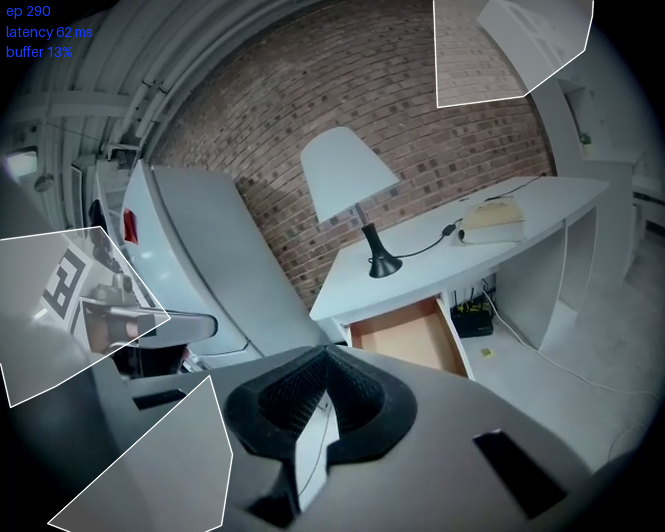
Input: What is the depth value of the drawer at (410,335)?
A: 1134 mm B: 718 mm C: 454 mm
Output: C
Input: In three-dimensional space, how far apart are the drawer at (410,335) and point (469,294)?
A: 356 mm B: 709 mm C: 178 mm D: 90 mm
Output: B
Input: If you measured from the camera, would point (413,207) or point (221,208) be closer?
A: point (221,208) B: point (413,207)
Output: A
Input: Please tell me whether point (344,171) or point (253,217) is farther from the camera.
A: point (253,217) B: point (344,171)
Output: A
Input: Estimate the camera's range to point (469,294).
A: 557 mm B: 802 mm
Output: B
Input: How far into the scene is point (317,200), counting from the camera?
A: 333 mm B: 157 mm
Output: A
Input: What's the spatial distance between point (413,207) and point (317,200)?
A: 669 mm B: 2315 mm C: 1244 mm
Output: A
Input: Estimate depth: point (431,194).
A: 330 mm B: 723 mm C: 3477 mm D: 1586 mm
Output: B
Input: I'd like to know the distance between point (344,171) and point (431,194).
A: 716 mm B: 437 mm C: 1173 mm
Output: A
